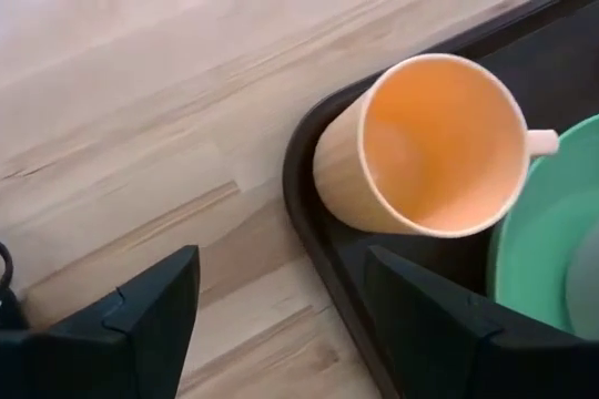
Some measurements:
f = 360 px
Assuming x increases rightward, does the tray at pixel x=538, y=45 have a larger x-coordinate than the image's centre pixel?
Yes.
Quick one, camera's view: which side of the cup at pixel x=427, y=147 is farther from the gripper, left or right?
Right.
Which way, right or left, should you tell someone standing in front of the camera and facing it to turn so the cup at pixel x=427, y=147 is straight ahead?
Left.
